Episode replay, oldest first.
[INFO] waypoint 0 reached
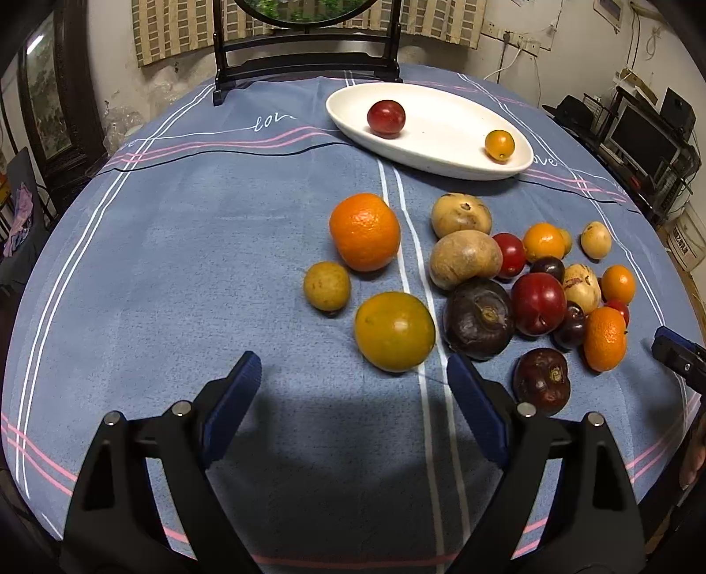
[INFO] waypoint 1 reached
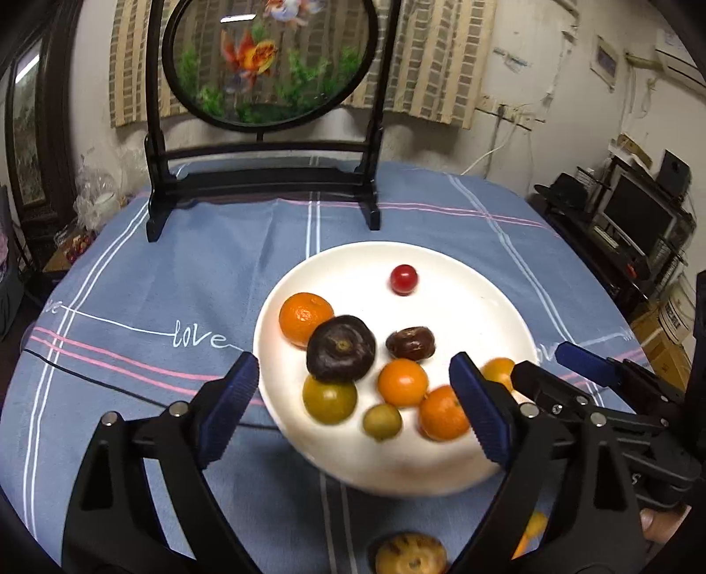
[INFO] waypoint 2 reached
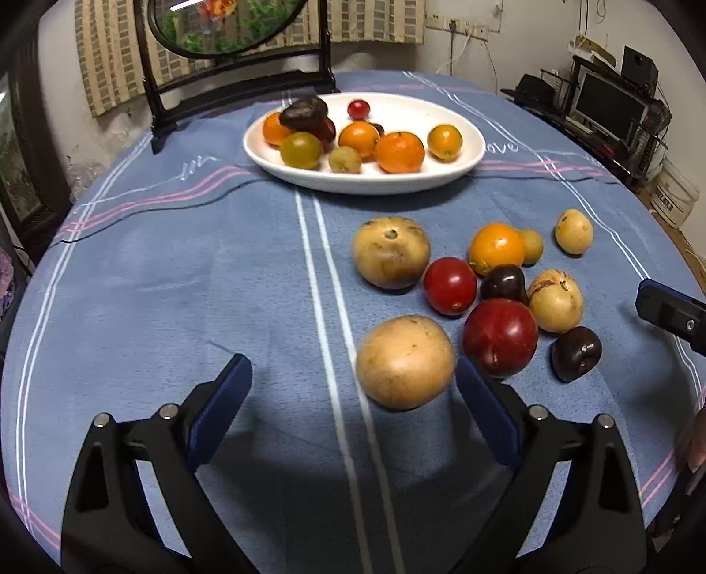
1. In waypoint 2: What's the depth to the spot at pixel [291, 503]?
About 3.4 inches
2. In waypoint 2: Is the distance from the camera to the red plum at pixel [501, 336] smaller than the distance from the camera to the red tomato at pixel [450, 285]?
Yes
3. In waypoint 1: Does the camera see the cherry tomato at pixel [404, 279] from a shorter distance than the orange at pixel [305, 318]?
No
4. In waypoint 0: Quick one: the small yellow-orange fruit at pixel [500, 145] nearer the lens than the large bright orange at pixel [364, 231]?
No
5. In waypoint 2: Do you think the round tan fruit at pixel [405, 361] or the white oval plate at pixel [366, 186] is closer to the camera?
The round tan fruit
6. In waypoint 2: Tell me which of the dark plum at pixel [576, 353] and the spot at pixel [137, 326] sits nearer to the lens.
The dark plum at pixel [576, 353]
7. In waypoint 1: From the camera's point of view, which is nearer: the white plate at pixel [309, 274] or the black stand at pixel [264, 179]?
The white plate
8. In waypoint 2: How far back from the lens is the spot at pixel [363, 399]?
About 4.7 inches
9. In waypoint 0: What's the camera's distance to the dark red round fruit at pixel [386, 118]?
About 9.7 inches
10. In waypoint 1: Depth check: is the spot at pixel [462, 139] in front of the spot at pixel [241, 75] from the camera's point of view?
No
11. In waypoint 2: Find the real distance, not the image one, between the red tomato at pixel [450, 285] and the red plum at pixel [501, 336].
About 1.6 inches
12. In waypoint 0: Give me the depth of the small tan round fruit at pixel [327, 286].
About 5.4 inches
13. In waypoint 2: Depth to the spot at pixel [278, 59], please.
About 14.3 inches
